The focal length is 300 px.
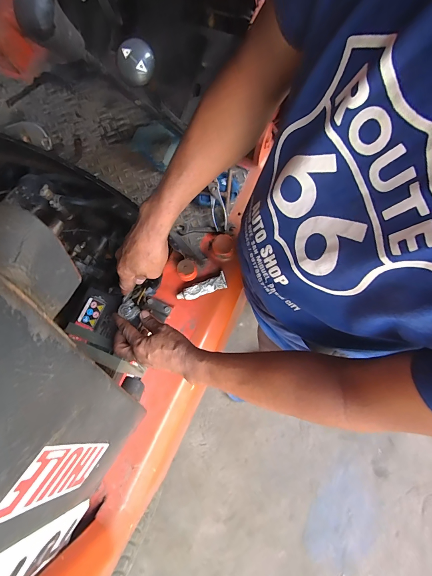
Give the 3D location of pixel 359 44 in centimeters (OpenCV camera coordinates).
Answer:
(8.9, -15.2, 18.9)

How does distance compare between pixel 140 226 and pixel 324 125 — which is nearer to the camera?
pixel 324 125

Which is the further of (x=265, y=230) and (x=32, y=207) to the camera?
(x=32, y=207)

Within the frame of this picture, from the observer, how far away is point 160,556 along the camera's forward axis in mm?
1092

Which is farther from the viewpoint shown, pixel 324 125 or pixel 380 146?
pixel 324 125

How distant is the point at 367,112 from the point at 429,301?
0.13m

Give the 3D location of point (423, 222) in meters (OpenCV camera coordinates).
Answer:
(0.126, -0.040, 0.186)

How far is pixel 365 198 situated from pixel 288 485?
1253mm

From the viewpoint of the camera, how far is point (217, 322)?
2.482 feet

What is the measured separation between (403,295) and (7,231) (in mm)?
240

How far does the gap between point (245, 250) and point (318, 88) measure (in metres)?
0.20

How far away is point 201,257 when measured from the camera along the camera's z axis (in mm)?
790

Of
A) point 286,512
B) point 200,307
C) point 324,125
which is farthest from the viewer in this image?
point 286,512

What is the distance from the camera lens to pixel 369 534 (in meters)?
1.11

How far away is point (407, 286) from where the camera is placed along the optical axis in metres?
0.21

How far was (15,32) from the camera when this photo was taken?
0.78 meters

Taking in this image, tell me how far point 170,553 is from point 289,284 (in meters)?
1.27

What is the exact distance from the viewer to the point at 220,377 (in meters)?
0.41

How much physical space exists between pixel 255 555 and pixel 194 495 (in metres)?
0.30

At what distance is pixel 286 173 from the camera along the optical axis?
27.6cm

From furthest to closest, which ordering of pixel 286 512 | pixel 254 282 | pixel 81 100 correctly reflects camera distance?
pixel 286 512
pixel 81 100
pixel 254 282

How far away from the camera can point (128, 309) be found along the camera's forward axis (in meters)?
0.52

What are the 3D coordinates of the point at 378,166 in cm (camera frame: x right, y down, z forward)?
(10.9, -8.2, 20.5)
